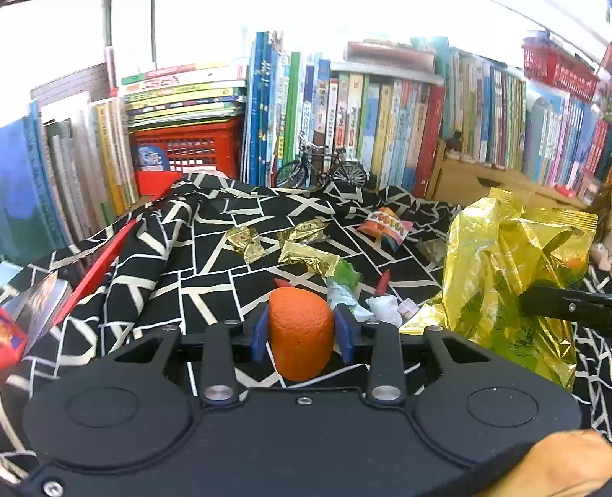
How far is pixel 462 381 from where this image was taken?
0.057 m

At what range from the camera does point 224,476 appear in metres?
0.036

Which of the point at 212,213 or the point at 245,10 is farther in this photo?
the point at 245,10

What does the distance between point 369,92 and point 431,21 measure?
1.225ft

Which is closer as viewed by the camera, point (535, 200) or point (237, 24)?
point (535, 200)

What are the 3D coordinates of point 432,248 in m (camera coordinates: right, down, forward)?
(0.186, 0.011, 0.387)

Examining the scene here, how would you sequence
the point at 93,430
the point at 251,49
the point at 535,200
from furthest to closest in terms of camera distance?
the point at 535,200, the point at 251,49, the point at 93,430

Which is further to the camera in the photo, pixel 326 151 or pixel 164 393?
pixel 326 151

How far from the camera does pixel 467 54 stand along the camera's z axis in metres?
0.392

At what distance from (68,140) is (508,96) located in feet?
2.576

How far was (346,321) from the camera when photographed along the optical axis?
11.4cm

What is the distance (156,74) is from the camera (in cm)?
40.5

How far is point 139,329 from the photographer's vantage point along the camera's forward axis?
0.271 metres

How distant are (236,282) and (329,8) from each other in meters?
0.691

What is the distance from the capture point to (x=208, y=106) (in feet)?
1.383

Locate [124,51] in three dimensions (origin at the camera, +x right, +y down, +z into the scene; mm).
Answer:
(-445, -469, 482)

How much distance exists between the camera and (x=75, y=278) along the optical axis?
0.860 feet

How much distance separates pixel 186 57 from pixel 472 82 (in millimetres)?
734

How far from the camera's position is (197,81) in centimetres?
41.0

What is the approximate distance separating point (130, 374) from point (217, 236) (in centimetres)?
36.1

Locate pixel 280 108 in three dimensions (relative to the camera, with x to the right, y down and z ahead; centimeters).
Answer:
(-4.0, -22.6, 45.1)

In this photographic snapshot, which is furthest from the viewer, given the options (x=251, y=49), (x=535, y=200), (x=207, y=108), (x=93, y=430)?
(x=535, y=200)

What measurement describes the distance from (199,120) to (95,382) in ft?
1.523
